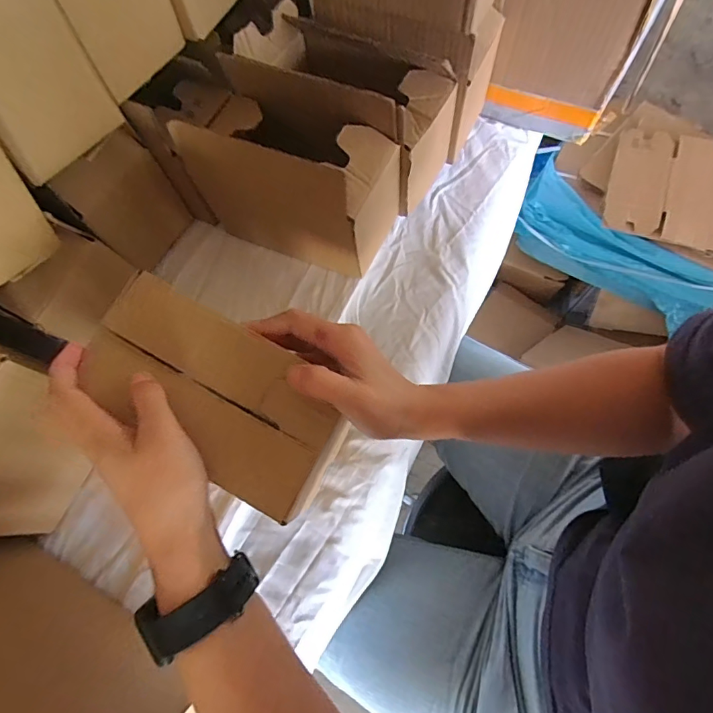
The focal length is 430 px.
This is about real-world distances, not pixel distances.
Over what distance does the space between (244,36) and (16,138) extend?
8.57 inches

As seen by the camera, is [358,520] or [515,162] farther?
[515,162]

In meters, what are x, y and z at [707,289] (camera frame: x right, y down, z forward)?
(0.610, -0.117, 0.757)

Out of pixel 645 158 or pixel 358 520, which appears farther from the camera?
pixel 645 158

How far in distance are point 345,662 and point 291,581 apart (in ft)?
0.48

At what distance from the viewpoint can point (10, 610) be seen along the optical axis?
12.64 inches

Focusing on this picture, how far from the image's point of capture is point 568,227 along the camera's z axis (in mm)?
828

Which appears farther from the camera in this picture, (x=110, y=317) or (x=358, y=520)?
(x=358, y=520)

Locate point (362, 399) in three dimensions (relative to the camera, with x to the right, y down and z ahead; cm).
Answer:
(0.4, 2.7, 27.3)

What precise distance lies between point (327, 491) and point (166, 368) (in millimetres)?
205

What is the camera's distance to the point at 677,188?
2.557 feet

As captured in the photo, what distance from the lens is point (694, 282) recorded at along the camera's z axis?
761mm

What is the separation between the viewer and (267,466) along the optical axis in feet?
0.91

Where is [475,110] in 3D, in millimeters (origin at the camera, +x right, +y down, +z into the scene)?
(153, -317, 564)

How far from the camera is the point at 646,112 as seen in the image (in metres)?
0.82

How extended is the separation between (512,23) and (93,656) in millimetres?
690

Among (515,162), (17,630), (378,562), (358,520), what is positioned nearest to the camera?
(17,630)

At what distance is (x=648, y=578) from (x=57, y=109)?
0.49 metres

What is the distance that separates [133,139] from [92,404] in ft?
0.93

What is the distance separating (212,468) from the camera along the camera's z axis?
0.28 metres

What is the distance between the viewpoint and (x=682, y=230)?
764mm

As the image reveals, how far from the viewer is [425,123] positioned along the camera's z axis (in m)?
0.41

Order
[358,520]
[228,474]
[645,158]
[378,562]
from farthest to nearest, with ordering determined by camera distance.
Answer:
[645,158]
[378,562]
[358,520]
[228,474]
